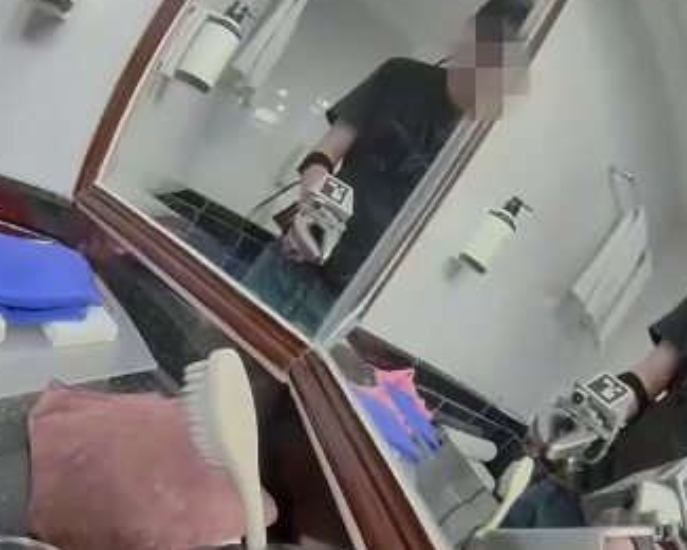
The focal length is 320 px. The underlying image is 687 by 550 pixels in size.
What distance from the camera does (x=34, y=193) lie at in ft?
1.076

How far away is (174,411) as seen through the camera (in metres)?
0.229

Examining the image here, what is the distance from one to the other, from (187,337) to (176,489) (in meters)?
0.169

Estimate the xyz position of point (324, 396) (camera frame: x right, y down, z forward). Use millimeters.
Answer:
(-11, 83, 211)

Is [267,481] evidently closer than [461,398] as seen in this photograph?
Yes

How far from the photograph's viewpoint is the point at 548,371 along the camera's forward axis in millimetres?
1139

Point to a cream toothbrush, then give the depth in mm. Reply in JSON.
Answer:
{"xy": [235, 466], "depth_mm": 87}

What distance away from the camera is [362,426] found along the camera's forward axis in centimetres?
17.7

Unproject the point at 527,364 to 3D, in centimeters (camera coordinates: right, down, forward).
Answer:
(63.1, 26.2, 103.5)

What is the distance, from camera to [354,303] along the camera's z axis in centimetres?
25.5

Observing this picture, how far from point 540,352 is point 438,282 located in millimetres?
611

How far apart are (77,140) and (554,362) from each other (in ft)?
4.785

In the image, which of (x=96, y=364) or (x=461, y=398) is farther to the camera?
(x=461, y=398)

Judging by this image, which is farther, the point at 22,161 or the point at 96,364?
the point at 22,161

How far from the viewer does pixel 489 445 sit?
117.4 cm

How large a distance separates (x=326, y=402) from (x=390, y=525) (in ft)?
0.307

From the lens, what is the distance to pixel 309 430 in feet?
0.654

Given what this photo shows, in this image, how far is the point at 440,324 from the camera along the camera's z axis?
762 mm
